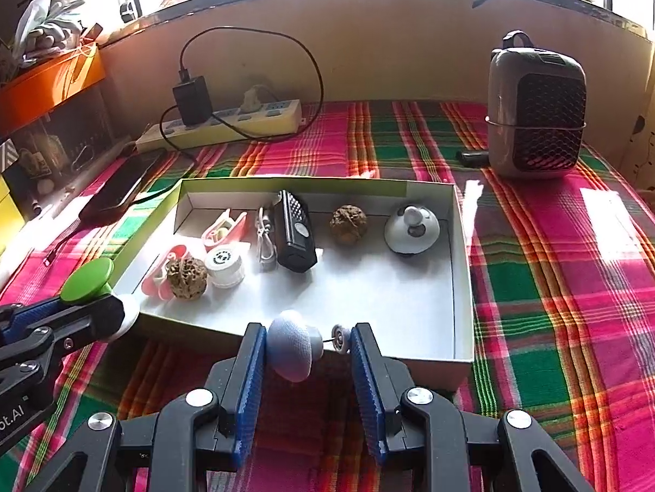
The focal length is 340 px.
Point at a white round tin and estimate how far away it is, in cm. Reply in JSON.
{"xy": [226, 265], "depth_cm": 22.6}
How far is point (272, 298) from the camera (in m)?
0.224
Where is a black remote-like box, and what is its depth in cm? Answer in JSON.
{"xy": [293, 229], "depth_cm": 23.1}
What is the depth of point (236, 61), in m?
0.481
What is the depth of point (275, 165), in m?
0.364
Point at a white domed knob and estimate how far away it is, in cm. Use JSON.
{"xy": [411, 228], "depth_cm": 22.5}
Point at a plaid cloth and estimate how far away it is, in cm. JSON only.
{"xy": [579, 319], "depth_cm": 16.4}
